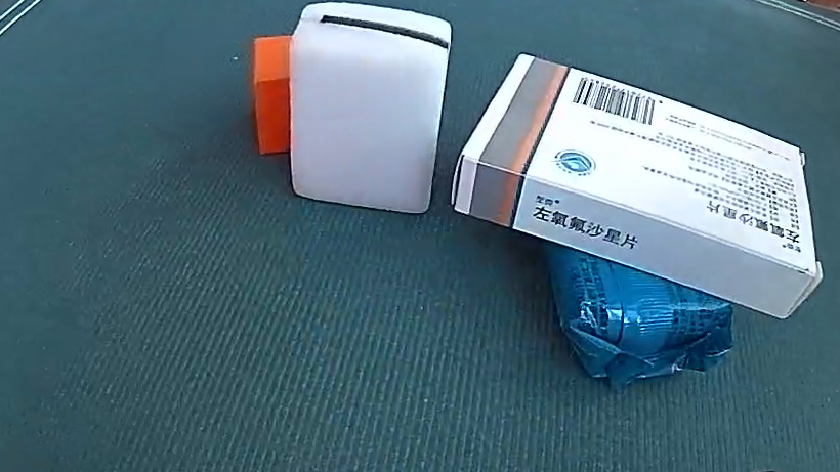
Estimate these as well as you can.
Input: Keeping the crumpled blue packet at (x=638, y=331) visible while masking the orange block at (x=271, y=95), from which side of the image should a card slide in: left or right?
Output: left
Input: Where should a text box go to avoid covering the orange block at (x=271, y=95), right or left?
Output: right
